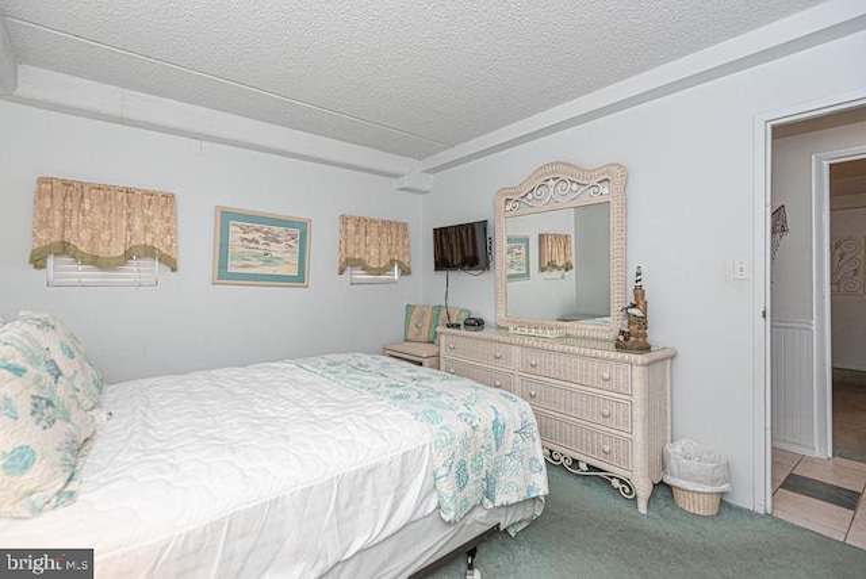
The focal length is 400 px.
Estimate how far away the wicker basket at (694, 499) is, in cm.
218.0
